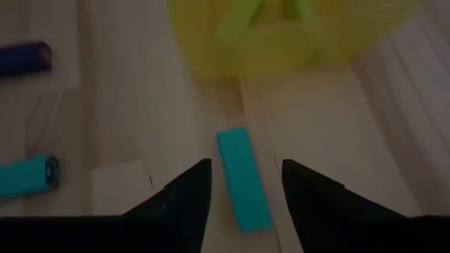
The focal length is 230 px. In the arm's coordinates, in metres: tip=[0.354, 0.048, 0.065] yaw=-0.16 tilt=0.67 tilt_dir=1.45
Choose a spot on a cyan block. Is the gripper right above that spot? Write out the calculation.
Cyan block: pixel (239, 165)
Spot straight below the gripper: (243, 179)
Offset right in the image ≈ -0.004 m
Offset up in the image ≈ 0.011 m
Image right, in the arm's axes = (cos(yaw), sin(yaw)) = (cos(-0.16), sin(-0.16)) = (0.987, -0.159)
Image up, in the arm's axes = (-sin(yaw), cos(yaw)) = (0.159, 0.987)
Move = offset right × image right + offset up × image up = -0.004 × (0.987, -0.159) + 0.011 × (0.159, 0.987) = (-0.002, 0.011) m
Goal = tip + move = (0.354, 0.048) + (-0.002, 0.011) = (0.352, 0.059) m
Distance to move = √((-0.002)² + 0.011²) = 0.011 m
Lined up (within 0.02 m)? 0.011 < 0.02, so yes
